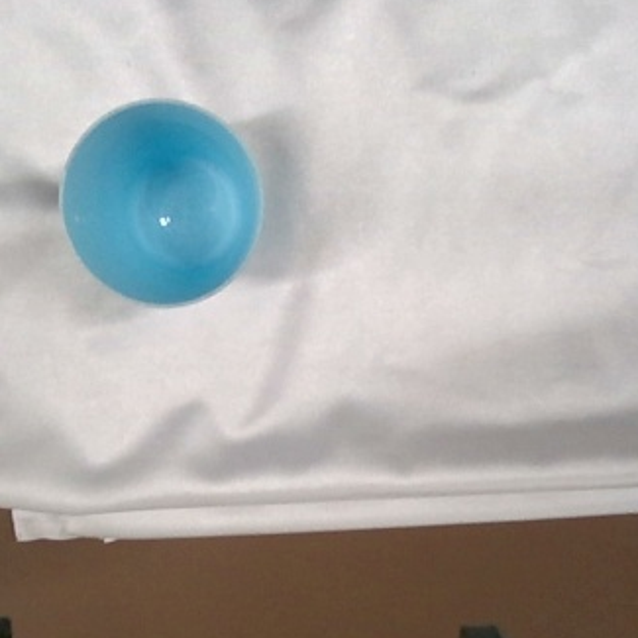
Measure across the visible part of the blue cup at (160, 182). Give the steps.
True size ≈ 8.6 cm
Opposite edges: (160, 101), (160, 305)
Apparent size = 305 − 101 = 204 px
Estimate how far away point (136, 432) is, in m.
0.375
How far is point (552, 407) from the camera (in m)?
0.378
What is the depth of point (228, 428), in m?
0.376
